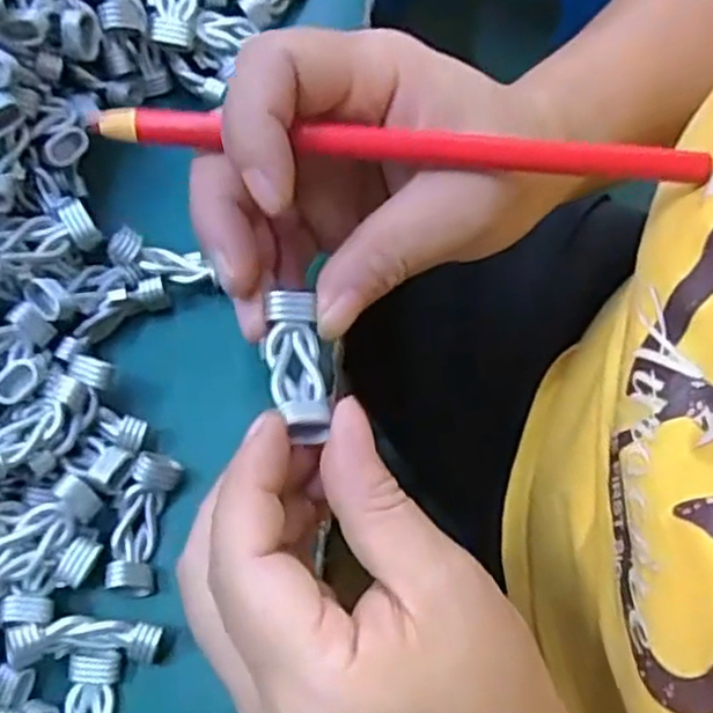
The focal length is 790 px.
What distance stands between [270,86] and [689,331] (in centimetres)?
12.9

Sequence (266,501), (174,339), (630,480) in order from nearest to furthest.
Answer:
(266,501), (630,480), (174,339)

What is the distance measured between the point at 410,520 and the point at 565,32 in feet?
3.404

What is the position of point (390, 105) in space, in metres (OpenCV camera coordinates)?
(0.009, -0.069, 0.223)

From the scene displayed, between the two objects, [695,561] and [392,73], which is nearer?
[695,561]

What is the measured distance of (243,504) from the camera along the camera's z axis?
0.182m

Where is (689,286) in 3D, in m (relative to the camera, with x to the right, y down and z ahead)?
(0.093, -0.019, 0.221)

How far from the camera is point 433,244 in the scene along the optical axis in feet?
0.752

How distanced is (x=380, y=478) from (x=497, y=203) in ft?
0.285

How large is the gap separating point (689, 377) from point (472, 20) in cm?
94.1

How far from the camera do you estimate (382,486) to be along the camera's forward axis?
0.201 m

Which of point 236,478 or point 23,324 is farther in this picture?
point 23,324

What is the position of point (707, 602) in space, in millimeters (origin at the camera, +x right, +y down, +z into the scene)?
(81, 57, 178)

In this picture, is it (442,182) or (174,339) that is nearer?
(442,182)

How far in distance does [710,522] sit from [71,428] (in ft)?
0.622

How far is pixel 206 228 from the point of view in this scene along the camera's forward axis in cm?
21.6

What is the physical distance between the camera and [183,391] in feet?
0.925

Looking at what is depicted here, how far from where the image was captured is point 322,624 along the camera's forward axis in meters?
0.170

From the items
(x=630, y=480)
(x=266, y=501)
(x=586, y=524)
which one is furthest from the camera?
(x=586, y=524)

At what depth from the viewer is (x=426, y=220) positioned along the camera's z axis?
0.227 meters

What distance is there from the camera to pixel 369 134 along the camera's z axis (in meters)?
0.218

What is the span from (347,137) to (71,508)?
13.6cm

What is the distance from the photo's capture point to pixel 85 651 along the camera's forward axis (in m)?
0.239
